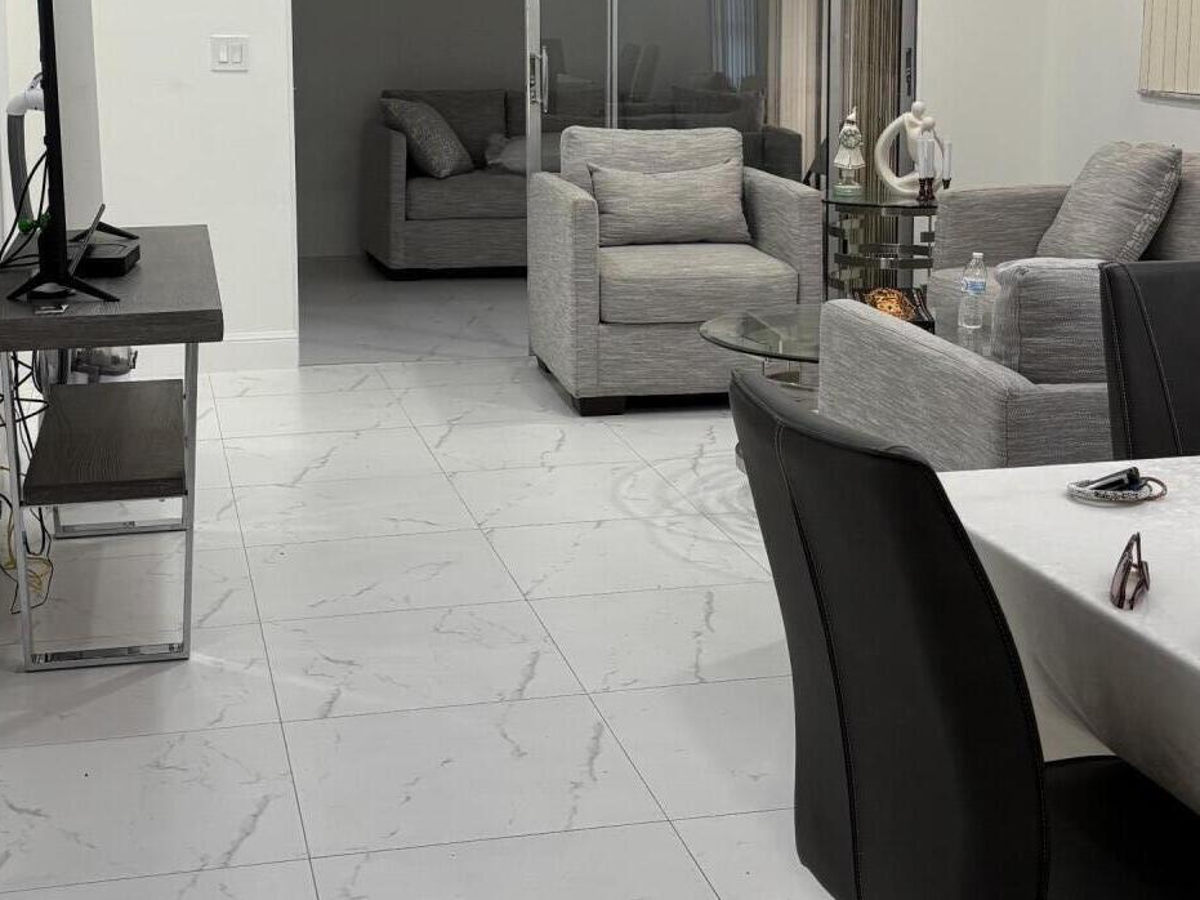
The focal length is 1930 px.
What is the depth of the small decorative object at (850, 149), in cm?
703.3
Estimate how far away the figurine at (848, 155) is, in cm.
703.3
